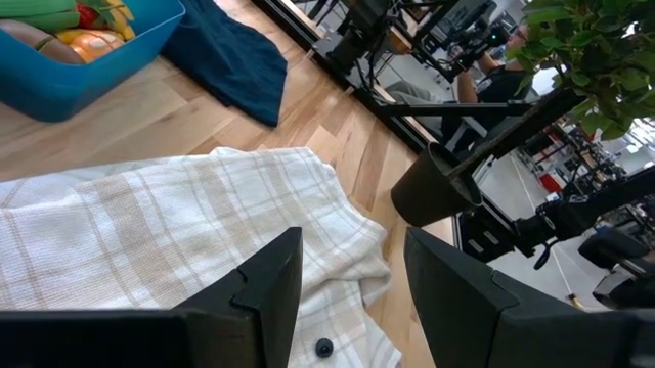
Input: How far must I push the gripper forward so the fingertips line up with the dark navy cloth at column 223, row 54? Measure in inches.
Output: approx. 14.6 inches
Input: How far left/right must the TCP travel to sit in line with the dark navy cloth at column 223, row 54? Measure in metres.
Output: left by 0.151 metres
